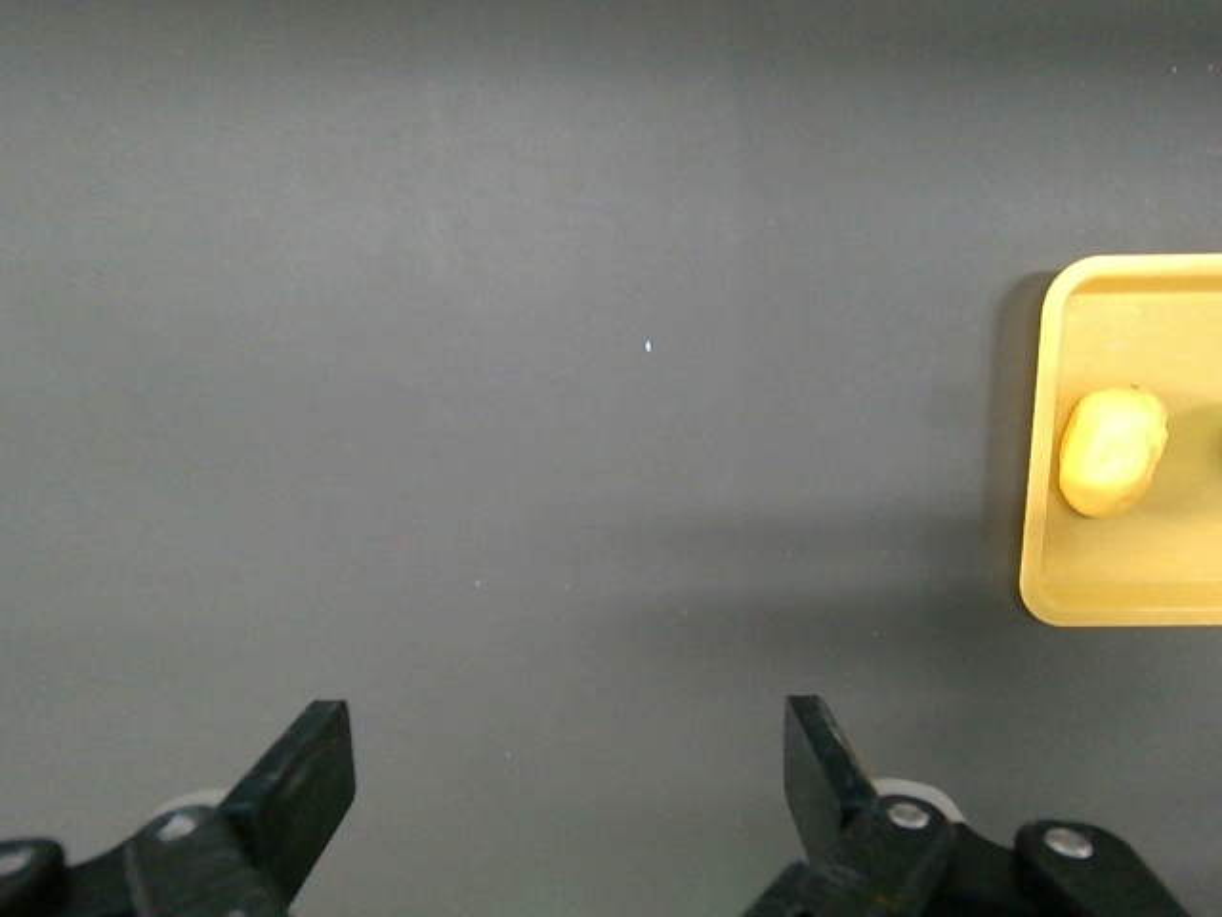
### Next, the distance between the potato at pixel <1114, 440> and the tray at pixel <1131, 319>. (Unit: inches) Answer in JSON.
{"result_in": 3.9}

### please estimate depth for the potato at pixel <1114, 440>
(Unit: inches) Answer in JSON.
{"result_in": 19.6}

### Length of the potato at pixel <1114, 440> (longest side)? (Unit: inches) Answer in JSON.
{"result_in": 3.7}

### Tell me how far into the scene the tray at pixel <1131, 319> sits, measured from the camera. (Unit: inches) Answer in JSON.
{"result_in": 20.8}

